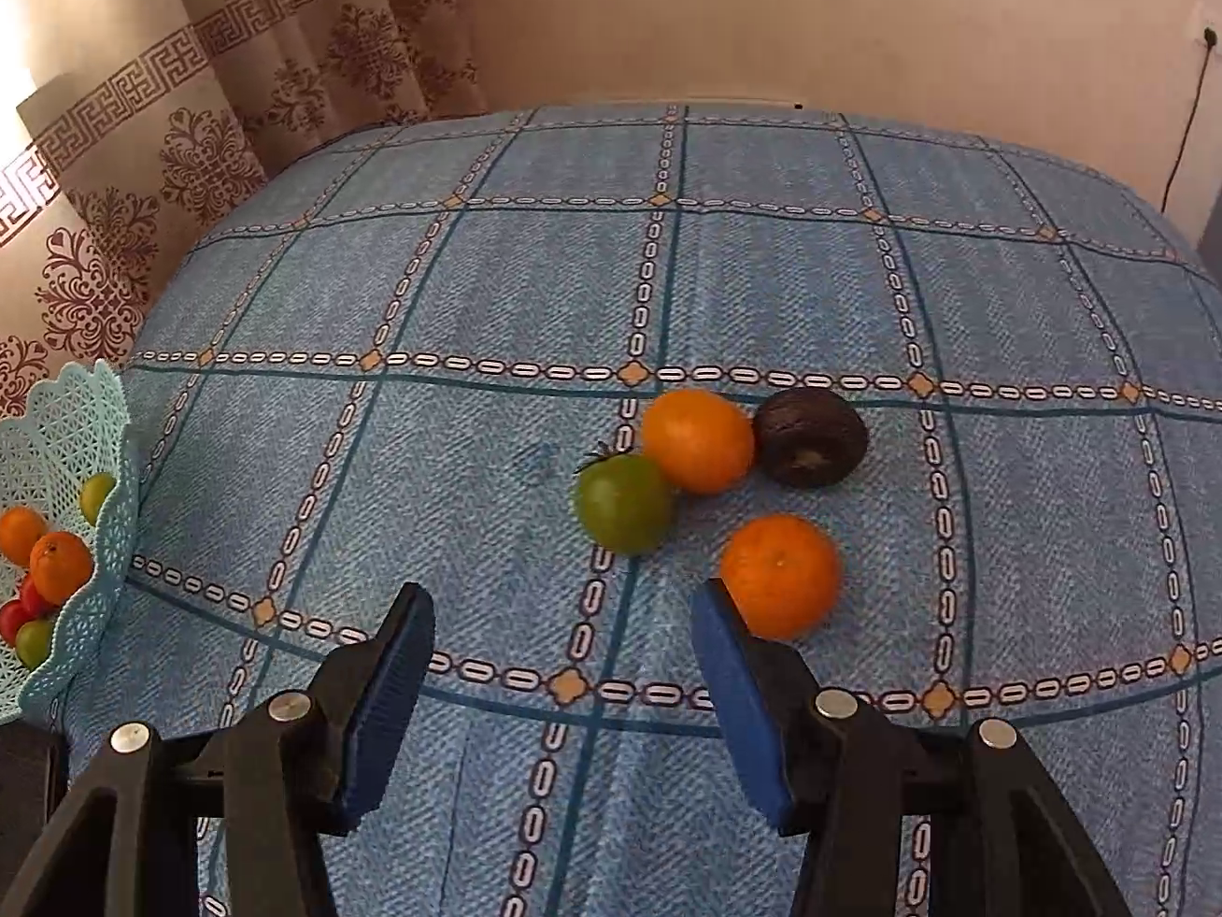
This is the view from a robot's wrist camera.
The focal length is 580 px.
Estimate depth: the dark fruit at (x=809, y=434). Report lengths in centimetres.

~18.0 cm

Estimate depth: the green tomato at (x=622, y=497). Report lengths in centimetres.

~18.1 cm

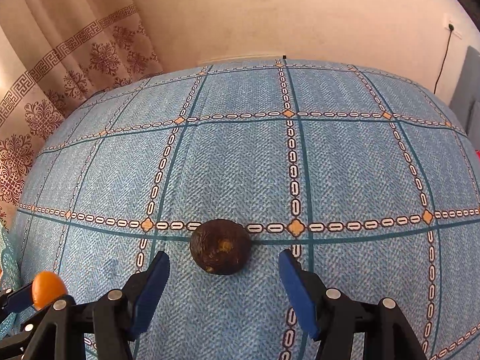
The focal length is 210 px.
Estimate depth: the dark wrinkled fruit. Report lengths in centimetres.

~13.2 cm

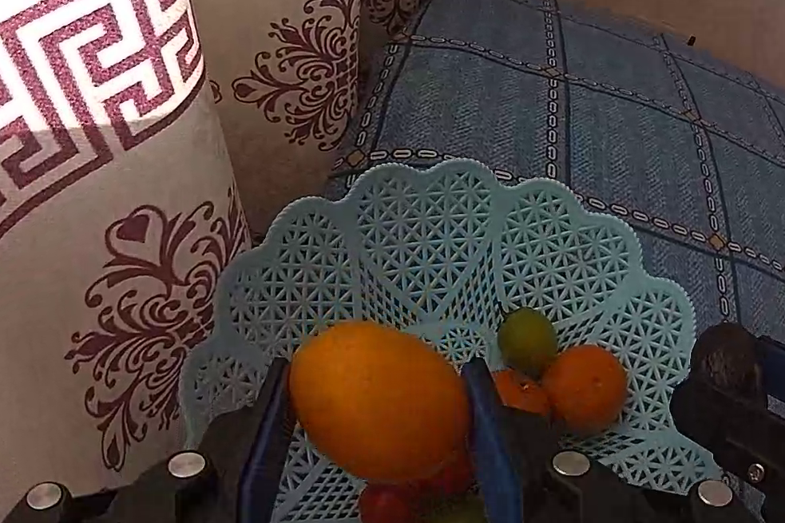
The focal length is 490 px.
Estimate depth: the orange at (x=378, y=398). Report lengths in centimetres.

~9.9 cm

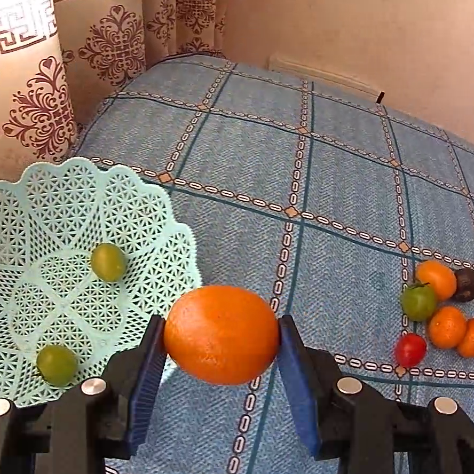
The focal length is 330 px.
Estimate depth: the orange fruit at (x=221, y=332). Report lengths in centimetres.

~10.5 cm

